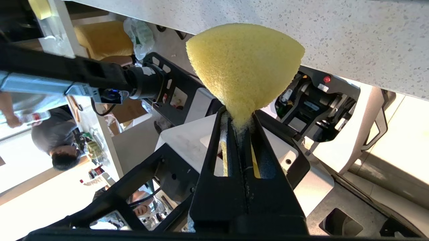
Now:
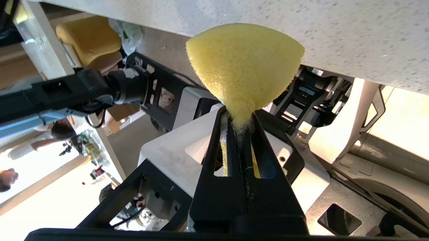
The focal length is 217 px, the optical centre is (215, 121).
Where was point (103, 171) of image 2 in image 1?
[102, 171]
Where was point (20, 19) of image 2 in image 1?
[44, 16]
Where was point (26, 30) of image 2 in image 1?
[47, 27]
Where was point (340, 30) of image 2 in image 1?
[352, 39]
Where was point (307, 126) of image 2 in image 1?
[309, 142]
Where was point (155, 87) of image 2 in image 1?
[169, 86]
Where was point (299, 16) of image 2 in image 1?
[316, 24]
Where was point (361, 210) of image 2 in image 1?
[363, 215]
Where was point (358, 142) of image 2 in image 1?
[358, 160]
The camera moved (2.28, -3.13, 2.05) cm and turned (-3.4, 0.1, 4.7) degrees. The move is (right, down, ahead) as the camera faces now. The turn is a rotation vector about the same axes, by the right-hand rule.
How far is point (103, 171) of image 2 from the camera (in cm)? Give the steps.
Same point in image 1: (102, 171)
Lens distortion: small
With the camera's turn undone = (102, 171) rotated by (3.4, -0.1, -4.7) degrees = (107, 167)
Shift in x = 107 − 103 = 4 px, too small to triangulate
Depth by eye ≈ 166.2 cm
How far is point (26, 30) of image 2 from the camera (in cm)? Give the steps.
Same point in image 1: (47, 27)
Lens distortion: small
With the camera's turn undone = (47, 27) rotated by (3.4, -0.1, -4.7) degrees = (34, 26)
Shift in x = 34 − 26 = 8 px, too small to triangulate
Depth by eye ≈ 104.8 cm
